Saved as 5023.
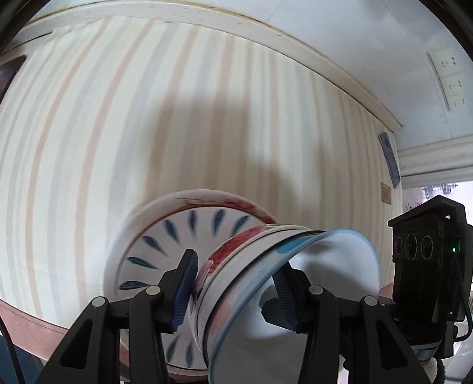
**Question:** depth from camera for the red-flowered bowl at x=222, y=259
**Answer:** 3.7 inches

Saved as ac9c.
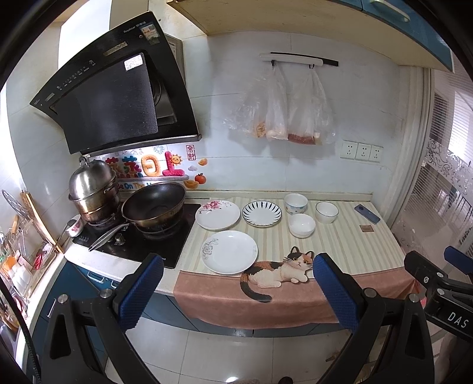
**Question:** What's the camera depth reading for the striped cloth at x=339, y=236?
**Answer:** 26.9 inches

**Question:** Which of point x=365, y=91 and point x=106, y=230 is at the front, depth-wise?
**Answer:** point x=365, y=91

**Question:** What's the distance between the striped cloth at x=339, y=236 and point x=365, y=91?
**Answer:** 26.5 inches

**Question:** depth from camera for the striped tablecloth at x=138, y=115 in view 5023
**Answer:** 7.4 inches

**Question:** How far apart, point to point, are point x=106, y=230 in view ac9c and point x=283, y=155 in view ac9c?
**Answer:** 38.6 inches

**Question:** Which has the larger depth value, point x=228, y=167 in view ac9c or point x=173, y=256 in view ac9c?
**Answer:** point x=228, y=167 in view ac9c

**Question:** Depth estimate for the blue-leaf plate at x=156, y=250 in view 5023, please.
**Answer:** 6.0 inches

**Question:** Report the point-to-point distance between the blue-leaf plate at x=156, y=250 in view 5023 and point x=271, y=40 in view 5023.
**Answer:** 14.9 inches

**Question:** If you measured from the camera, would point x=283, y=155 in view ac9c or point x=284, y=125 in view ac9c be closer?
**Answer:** point x=284, y=125 in view ac9c

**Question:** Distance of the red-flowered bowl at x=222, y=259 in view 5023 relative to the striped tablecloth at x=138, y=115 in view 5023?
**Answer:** 7.4 inches

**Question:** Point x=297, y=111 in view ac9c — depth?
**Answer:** 24.3 inches

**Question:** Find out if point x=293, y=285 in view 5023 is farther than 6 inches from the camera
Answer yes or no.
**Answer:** no

